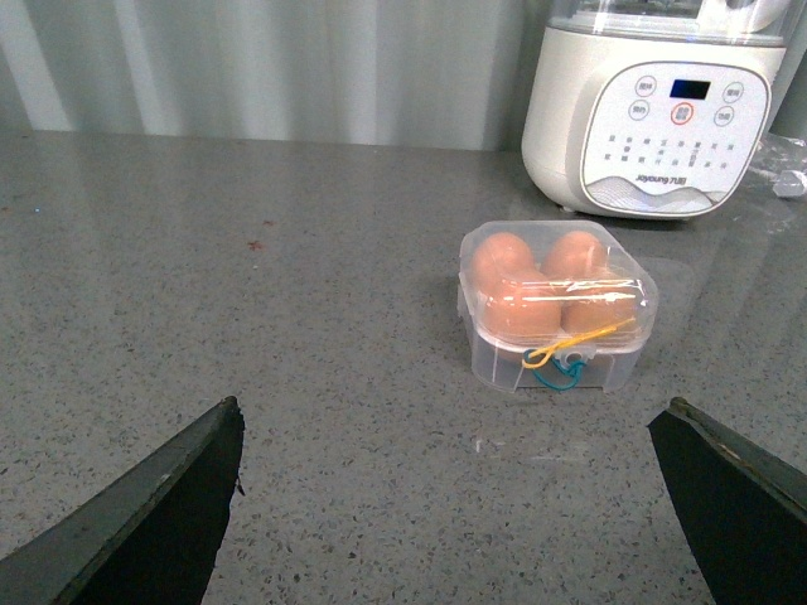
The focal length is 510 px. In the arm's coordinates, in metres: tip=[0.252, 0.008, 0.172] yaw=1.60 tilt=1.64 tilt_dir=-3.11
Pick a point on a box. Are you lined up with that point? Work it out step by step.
Box: pixel (618, 363)
Where the gripper would land if it went straight down: below the image
Error right in the image ≈ 0.110 m
Error up in the image ≈ 0.149 m
Image right, in the arm's axes = (cos(yaw), sin(yaw)) = (cos(1.60), sin(1.60)) = (-0.029, 1.000)
Image up, in the arm's axes = (-sin(yaw), cos(yaw)) = (-1.000, -0.029)
Move = error right * image right + error up * image up = 0.110 * (-0.029, 1.000) + 0.149 * (-1.000, -0.029) = (-0.152, 0.106) m
New position = tip + move = (0.252, 0.008) + (-0.152, 0.106) = (0.100, 0.114) m
Distance to move = sqrt((-0.152)^2 + 0.106^2) = 0.185 m
Lined up (within 0.02 m)? 0.185 >= 0.02, so no
